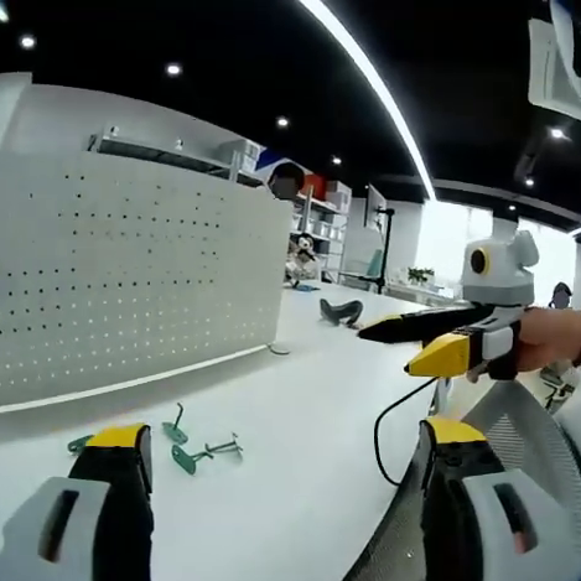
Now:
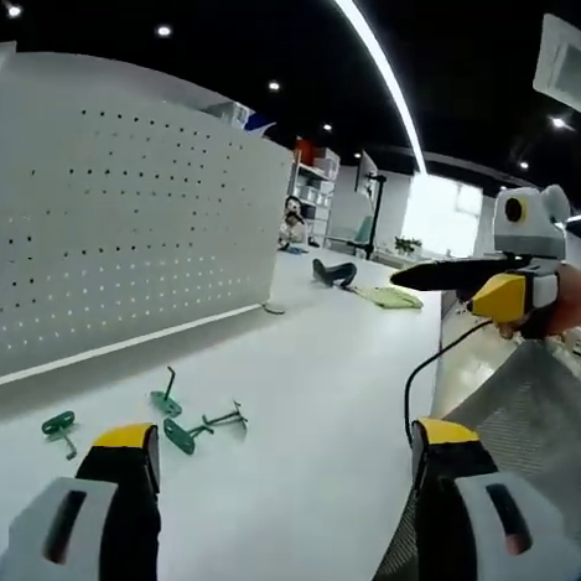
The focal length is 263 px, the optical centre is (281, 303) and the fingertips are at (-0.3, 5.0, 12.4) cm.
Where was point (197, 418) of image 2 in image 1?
[201, 446]
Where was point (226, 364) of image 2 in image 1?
[230, 401]
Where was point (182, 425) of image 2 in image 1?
[187, 451]
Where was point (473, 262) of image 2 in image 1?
[440, 313]
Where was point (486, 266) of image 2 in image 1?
[450, 318]
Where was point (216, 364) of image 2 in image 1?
[221, 401]
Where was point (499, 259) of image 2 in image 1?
[466, 309]
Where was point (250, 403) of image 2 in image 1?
[249, 436]
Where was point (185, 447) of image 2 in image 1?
[189, 469]
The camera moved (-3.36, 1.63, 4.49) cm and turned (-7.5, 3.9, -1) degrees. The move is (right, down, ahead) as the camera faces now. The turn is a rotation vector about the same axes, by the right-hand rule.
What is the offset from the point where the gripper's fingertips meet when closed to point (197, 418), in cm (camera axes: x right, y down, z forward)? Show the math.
Match in image 1: (201, 446)
Lens distortion: too large to triangulate
Estimated depth ~ 25.9 cm
Right of the camera ~ -9.2 cm
Down from the camera ~ 12.7 cm
Offset = (right, down, depth) - fingertips = (-9.2, 12.7, 25.9) - (-0.3, 5.0, 12.4) = (-8.9, 7.7, 13.5) cm
If I closed now, would that point be between the fingertips? no
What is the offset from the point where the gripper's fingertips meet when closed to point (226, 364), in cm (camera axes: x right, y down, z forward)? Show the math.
Match in image 1: (230, 401)
Lens distortion: too large to triangulate
Estimated depth ~ 37.3 cm
Right of the camera ~ -8.2 cm
Down from the camera ~ 9.0 cm
Offset = (right, down, depth) - fingertips = (-8.2, 9.0, 37.3) - (-0.3, 5.0, 12.4) = (-7.9, 4.0, 24.9) cm
If I closed now, would that point be between the fingertips? no
